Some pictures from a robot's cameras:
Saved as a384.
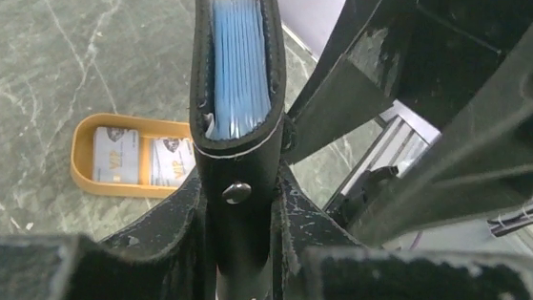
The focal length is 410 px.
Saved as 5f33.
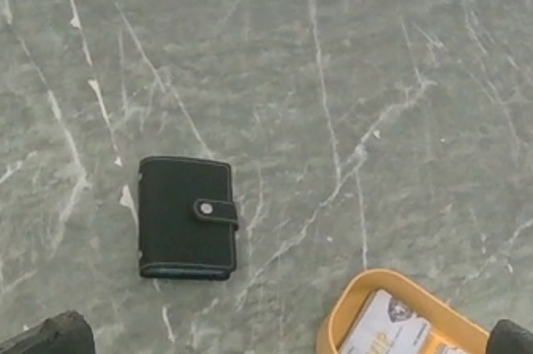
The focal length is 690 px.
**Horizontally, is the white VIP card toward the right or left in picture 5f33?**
right

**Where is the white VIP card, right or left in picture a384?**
left

